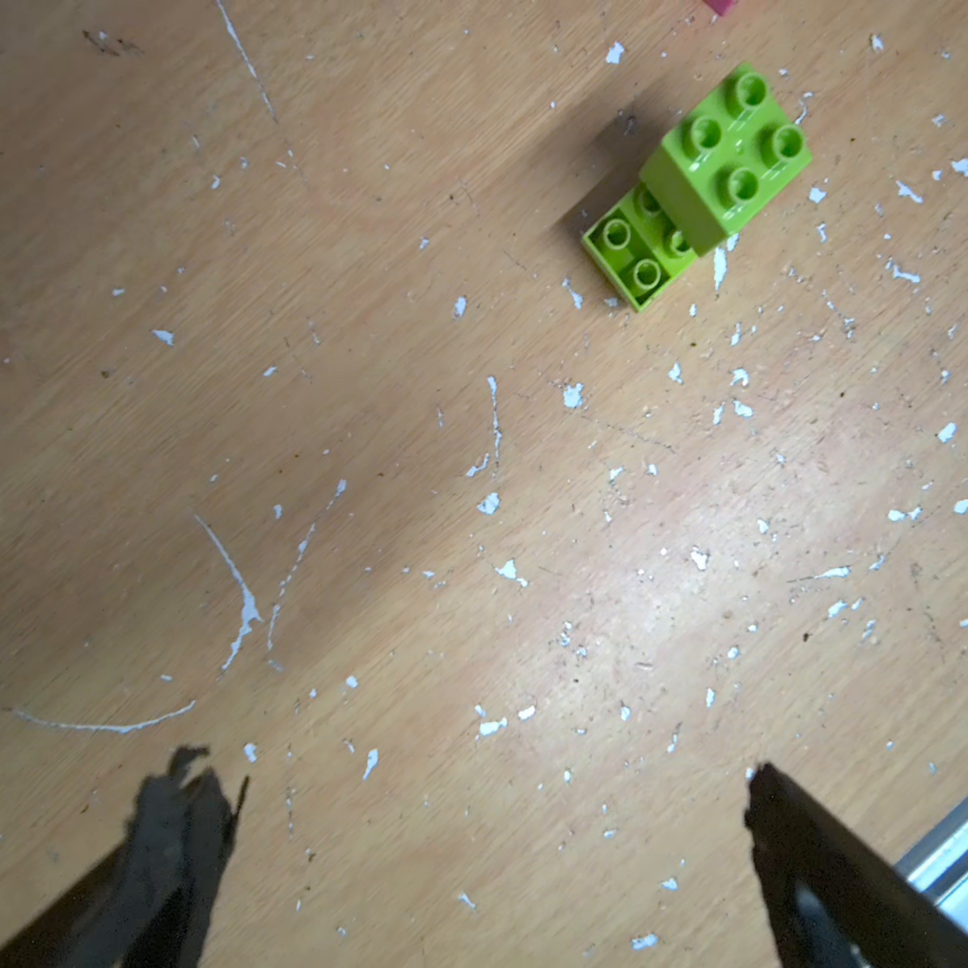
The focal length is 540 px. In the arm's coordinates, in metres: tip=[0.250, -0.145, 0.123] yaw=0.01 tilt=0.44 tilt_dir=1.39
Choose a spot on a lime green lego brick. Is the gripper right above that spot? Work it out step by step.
Lime green lego brick: at (737, 150)
Spot straight below the gripper: (451, 619)
Offset right in the picture ~ 0.077 m
Offset up in the picture ~ 0.136 m
Picture right, in the arm's axes = (cos(yaw), sin(yaw)) = (cos(0.01), sin(0.01)) = (1.000, 0.010)
Picture up, in the arm's axes = (-sin(yaw), cos(yaw)) = (-0.010, 1.000)
Move = offset right * picture right + offset up * picture up = 0.077 * (1.000, 0.010) + 0.136 * (-0.010, 1.000) = (0.076, 0.137) m
Target = tip + move = (0.250, -0.145) + (0.076, 0.137) = (0.326, -0.008) m
Distance to move = sqrt(0.076**2 + 0.137**2) = 0.157 m
Lined up (within 0.02 m)? 0.157 >= 0.02, so no
